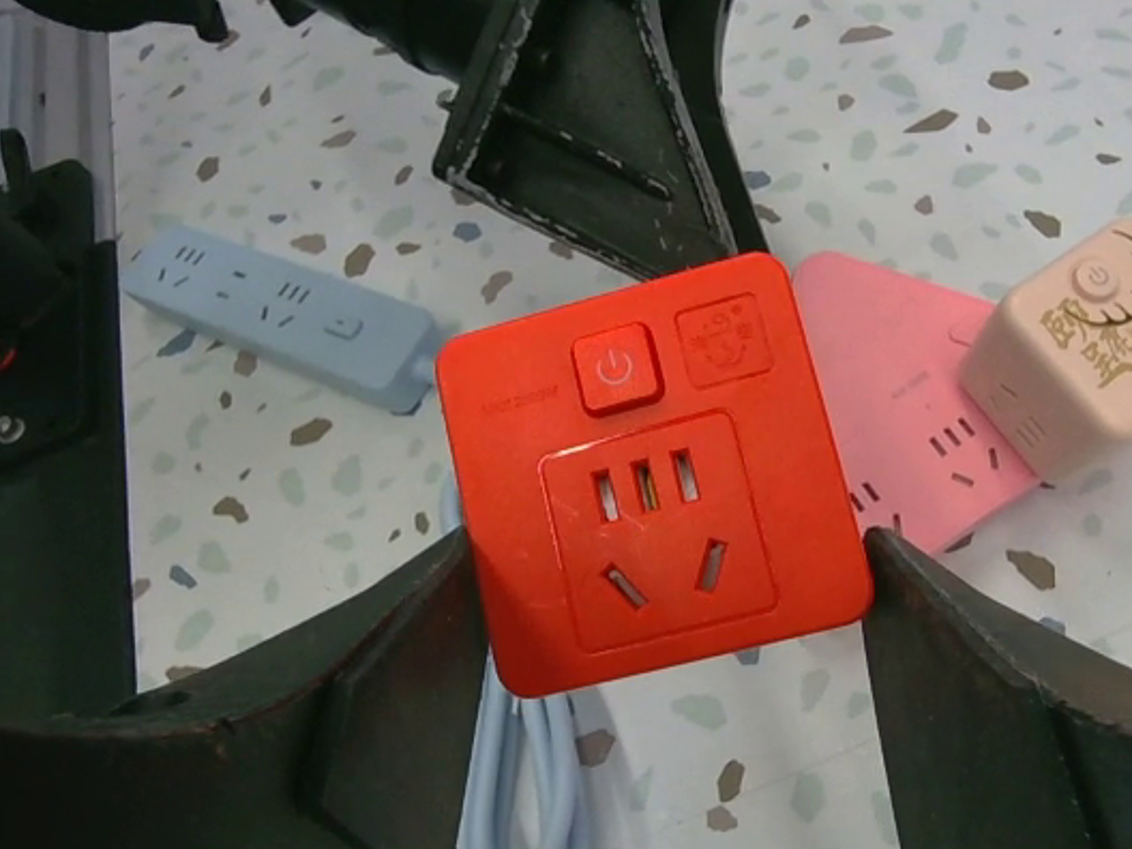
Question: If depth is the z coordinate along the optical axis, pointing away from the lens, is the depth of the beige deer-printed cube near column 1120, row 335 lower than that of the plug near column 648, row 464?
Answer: No.

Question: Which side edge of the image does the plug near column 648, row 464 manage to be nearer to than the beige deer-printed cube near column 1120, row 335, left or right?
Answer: Left.

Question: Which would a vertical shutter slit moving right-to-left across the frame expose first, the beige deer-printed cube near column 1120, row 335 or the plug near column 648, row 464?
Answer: The beige deer-printed cube.

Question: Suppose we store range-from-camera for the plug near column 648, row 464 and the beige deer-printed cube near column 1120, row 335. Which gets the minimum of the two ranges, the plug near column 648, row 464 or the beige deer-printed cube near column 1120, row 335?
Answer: The plug.

